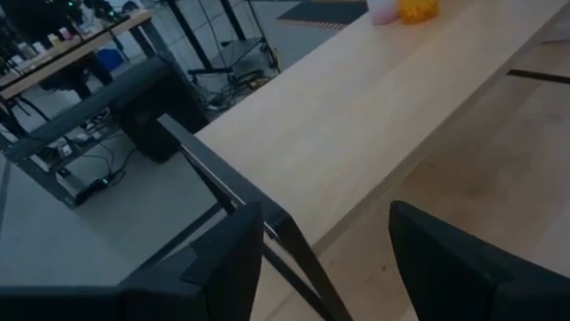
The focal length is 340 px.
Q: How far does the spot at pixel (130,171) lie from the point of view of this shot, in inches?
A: 97.6 inches
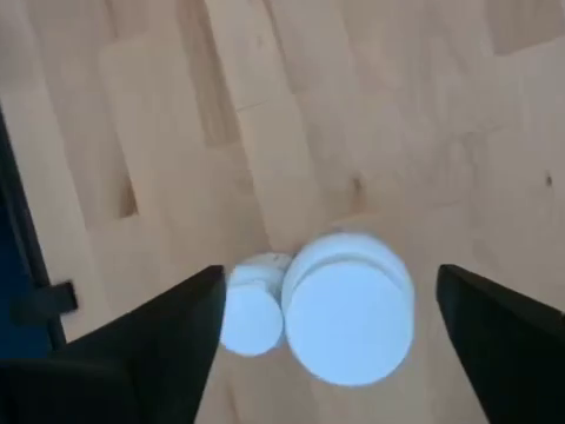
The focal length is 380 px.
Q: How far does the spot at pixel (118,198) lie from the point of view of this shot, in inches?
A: 12.0 inches
